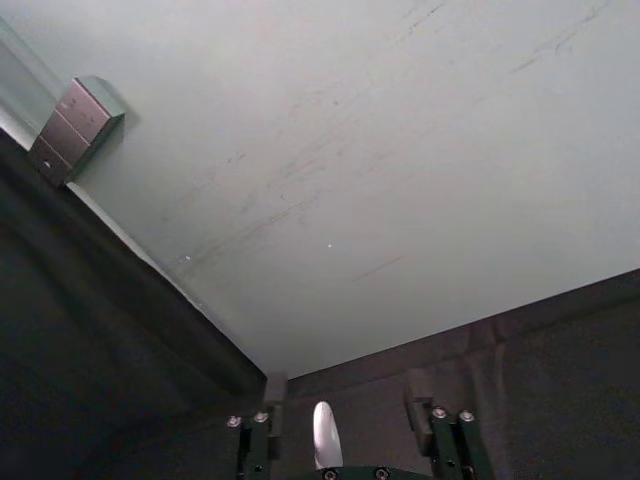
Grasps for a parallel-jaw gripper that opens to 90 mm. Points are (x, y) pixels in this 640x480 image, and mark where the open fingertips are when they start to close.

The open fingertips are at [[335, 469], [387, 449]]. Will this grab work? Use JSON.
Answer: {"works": true}

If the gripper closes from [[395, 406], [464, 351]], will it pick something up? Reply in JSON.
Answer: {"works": false, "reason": "misses"}

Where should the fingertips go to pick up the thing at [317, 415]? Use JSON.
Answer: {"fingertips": [[334, 476], [388, 448]]}

